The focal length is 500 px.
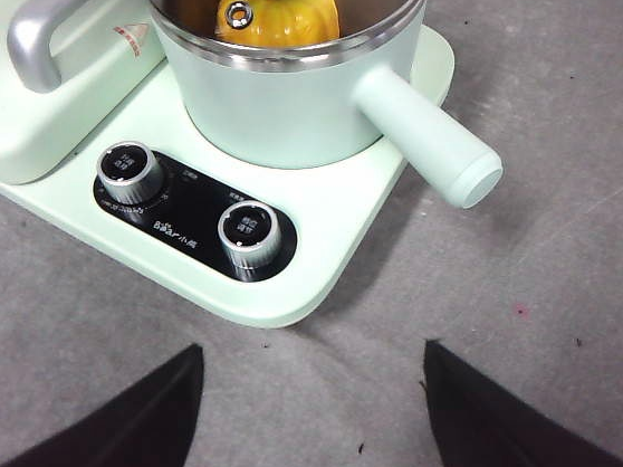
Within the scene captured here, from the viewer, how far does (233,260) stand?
27.7 cm

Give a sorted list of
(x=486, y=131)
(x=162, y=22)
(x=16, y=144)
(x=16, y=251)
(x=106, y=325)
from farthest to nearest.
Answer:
1. (x=486, y=131)
2. (x=16, y=251)
3. (x=106, y=325)
4. (x=16, y=144)
5. (x=162, y=22)

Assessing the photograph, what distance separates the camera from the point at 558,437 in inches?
3.09

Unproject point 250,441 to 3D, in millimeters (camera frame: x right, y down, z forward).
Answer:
(-35, 119, 288)

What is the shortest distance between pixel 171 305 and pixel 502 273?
0.723 ft

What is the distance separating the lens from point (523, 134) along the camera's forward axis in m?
0.393

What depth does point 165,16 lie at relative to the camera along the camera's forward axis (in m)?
0.251

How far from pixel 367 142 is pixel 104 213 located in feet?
0.541

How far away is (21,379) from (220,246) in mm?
151

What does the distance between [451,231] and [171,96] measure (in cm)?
21.5

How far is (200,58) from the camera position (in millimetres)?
252

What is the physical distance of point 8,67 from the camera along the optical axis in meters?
0.314

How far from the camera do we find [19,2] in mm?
345

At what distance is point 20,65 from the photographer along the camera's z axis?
11.39 inches

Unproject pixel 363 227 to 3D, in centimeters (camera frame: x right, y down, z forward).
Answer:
(3.1, -0.4, 29.7)

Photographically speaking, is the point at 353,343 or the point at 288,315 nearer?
the point at 288,315

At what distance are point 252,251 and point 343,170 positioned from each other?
0.276 feet

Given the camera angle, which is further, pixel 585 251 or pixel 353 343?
pixel 585 251

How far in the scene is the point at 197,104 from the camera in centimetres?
29.9

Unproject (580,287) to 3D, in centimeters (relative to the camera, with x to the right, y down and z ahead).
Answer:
(17.5, 3.5, 32.9)

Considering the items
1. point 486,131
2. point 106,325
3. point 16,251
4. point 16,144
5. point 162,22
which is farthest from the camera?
point 486,131

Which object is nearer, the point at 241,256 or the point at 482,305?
the point at 241,256

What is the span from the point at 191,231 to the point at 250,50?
109 mm
